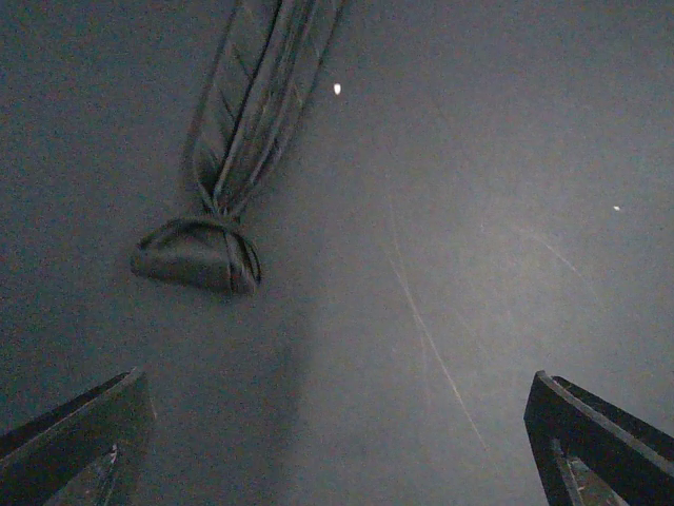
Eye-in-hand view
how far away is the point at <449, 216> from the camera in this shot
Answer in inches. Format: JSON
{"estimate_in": 8.4}
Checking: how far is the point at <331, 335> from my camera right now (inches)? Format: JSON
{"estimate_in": 7.9}
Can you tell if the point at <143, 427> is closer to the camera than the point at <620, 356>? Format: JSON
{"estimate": true}
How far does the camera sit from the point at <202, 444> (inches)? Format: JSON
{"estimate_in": 7.5}
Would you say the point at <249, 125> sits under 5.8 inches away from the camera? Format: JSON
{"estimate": false}
